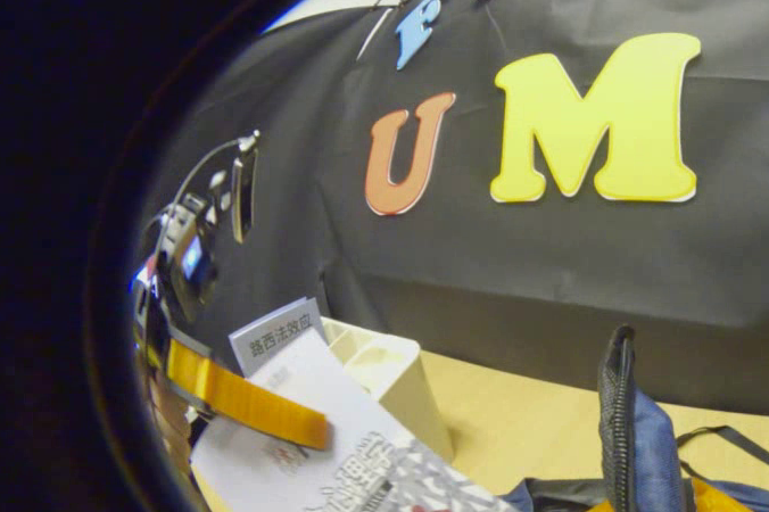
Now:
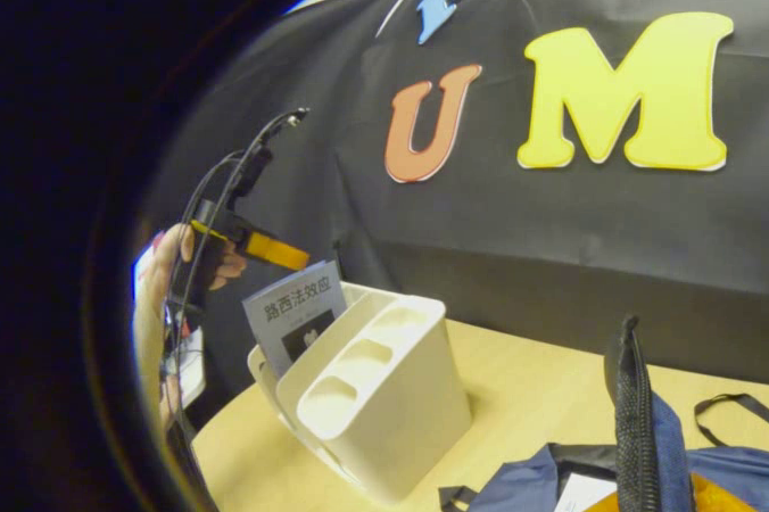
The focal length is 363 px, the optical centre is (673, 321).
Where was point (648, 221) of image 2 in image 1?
[620, 254]
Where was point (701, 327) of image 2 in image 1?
[678, 359]
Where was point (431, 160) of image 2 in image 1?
[409, 193]
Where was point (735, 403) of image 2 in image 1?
[716, 435]
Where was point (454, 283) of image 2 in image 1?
[435, 319]
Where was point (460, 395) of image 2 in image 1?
[441, 430]
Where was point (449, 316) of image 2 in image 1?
[429, 352]
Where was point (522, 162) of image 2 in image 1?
[495, 195]
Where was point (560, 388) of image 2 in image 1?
[539, 424]
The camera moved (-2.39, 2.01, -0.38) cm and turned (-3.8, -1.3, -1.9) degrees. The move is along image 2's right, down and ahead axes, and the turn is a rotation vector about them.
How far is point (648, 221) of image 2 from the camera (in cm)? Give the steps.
Same point in image 1: (620, 254)
Lens distortion: too large to triangulate
Depth ~ 49.8 cm
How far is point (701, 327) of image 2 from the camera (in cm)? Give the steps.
Same point in image 1: (678, 359)
Lens distortion: small
With the camera's turn undone = (678, 359) rotated by (3.8, 1.3, 1.9) degrees = (685, 335)
Shift in x = 685 - 701 = -16 px
Pixels from centre = 685 - 673 = 12 px
Depth = (focal length * move right - pixels from centre * move ahead) / shift = (363 * (-2.39) - 12 * (-0.38)) / (-16) = (-867.57 - (-4.56)) / (-16) = -863.01 / (-16) = 53.9 cm
